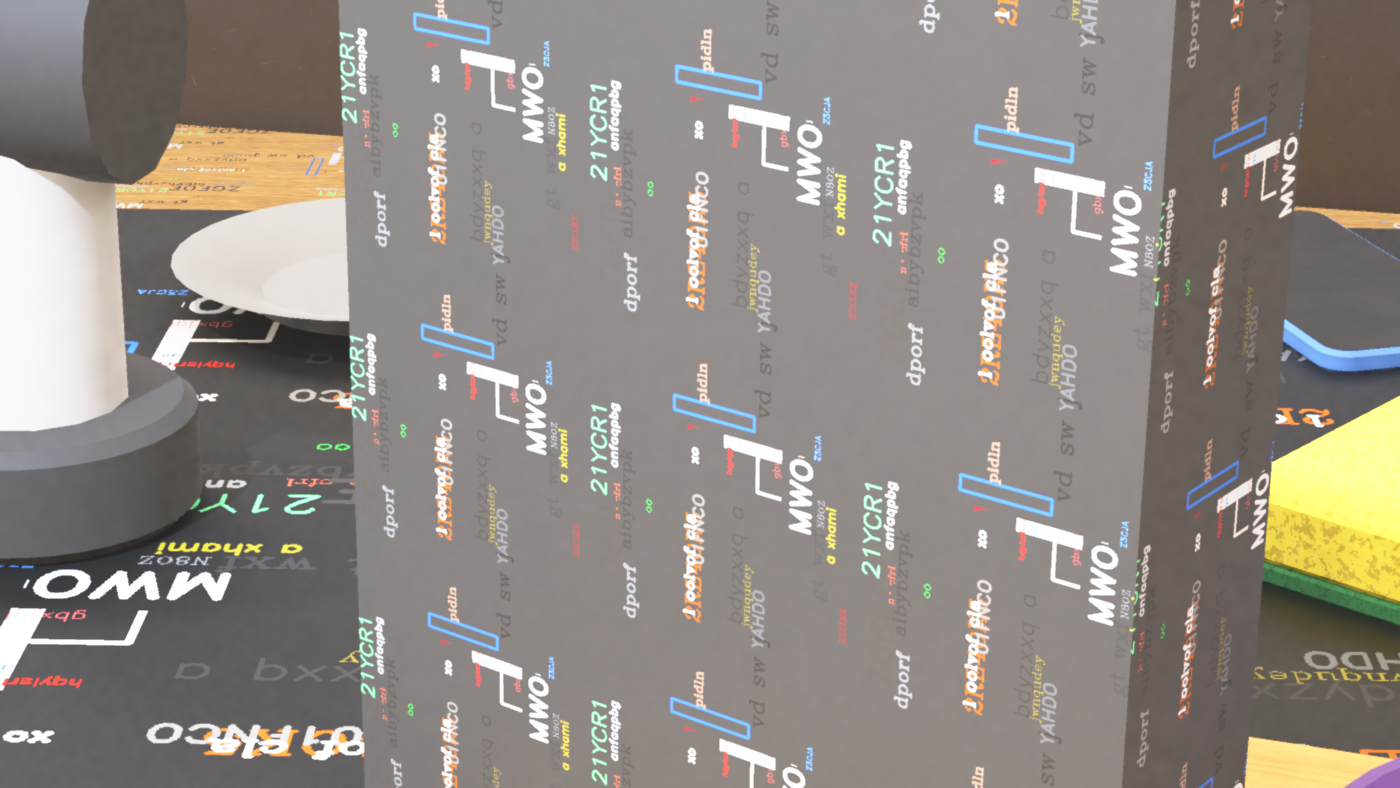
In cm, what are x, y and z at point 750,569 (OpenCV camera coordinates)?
(1.0, 3.4, 57.8)

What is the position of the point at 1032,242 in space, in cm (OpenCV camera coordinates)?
(5.8, -2.6, 51.7)

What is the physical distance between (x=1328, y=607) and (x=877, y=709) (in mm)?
298

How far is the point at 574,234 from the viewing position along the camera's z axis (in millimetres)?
581

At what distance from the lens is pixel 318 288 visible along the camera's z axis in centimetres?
106.8

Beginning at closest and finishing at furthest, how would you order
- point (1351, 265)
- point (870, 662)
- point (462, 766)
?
1. point (870, 662)
2. point (462, 766)
3. point (1351, 265)

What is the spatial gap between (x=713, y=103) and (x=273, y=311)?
482mm

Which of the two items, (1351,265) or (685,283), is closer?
(685,283)

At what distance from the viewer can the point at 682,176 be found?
1.838ft

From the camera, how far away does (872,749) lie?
0.572 meters

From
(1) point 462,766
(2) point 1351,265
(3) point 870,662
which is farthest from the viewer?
(2) point 1351,265

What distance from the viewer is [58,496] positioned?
0.838 meters

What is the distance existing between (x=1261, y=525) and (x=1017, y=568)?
0.181ft

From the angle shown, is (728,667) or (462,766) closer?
(728,667)

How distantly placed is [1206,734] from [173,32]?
1.372ft

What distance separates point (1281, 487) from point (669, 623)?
301mm

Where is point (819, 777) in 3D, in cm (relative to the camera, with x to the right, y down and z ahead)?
(2.4, 7.6, 58.2)

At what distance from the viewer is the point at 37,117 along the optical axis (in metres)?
0.805

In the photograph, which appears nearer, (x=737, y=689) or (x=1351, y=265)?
(x=737, y=689)

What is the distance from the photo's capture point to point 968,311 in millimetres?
529

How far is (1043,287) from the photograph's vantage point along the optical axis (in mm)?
518

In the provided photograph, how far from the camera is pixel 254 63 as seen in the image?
169.38 inches

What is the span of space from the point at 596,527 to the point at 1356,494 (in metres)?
0.315
